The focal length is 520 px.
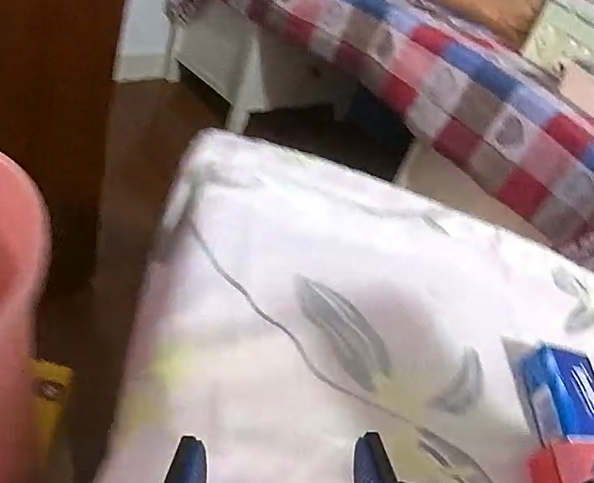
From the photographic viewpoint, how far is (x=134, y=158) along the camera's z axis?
3.927 ft

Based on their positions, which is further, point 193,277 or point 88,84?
point 88,84

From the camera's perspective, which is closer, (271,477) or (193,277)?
(271,477)

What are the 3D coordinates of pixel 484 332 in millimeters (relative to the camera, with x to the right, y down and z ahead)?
(132, 60, 340)

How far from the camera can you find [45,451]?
369 mm

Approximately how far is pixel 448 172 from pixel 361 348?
722 millimetres

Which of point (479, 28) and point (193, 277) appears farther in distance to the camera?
point (479, 28)

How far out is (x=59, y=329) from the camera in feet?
2.544

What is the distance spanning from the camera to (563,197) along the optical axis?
2.468 ft

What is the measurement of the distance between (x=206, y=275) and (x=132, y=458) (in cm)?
12.3

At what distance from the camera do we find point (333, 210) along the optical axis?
14.93 inches

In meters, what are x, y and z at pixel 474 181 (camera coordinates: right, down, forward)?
(0.327, -0.117, 0.911)

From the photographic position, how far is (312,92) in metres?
1.471

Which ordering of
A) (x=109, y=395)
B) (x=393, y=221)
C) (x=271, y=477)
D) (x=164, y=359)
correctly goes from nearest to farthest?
(x=271, y=477)
(x=164, y=359)
(x=393, y=221)
(x=109, y=395)

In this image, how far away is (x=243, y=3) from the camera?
3.844 feet

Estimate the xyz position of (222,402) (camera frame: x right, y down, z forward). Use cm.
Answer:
(-3.6, 7.6, 23.6)

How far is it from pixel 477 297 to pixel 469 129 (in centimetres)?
56.3

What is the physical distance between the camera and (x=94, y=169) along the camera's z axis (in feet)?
2.304

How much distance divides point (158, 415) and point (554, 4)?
112.9 cm

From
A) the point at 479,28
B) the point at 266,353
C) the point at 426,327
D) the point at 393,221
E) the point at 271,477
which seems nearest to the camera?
the point at 271,477

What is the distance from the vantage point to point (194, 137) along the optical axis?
1.340 m

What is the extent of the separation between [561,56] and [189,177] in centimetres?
94.2

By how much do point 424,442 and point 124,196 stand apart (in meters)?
0.959
